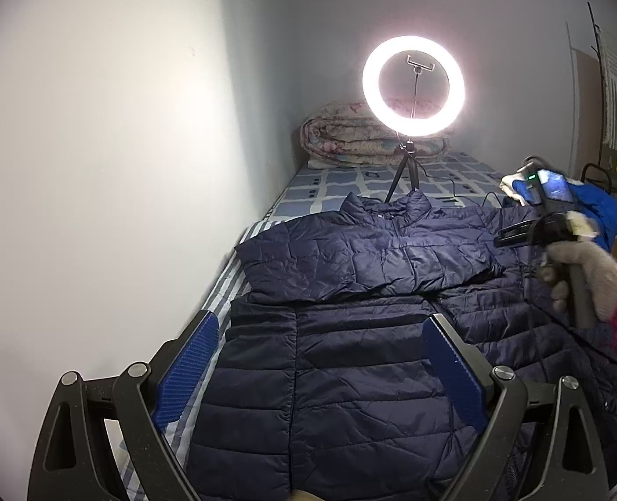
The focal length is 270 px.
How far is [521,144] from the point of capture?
1.331 m

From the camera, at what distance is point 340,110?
3.529ft

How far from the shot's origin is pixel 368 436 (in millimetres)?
194

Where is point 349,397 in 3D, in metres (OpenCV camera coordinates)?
(0.040, 0.147, 0.240)

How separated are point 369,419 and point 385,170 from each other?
41.36 inches

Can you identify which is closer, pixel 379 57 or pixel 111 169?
pixel 111 169

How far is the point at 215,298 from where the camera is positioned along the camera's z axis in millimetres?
429

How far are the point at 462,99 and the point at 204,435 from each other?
2.601ft

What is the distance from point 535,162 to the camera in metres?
0.250

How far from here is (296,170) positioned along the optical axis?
4.021 ft

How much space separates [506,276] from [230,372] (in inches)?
17.34

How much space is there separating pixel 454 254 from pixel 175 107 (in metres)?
0.553

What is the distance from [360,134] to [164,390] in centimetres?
121.7

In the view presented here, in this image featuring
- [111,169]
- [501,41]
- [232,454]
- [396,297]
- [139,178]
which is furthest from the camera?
[501,41]

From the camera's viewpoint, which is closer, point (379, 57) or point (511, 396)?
point (511, 396)

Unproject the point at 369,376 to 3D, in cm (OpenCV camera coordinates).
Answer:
(6.4, 13.6, 26.2)

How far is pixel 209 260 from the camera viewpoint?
0.494 metres

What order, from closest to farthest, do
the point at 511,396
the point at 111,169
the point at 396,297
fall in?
the point at 511,396
the point at 111,169
the point at 396,297

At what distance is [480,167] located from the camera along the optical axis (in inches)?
42.50

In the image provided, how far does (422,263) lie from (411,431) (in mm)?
305

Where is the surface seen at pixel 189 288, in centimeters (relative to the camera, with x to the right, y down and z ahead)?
(-19.8, 6.4, 41.7)

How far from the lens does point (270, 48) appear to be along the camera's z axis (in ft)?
2.649

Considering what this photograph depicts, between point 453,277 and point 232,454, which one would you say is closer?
point 232,454
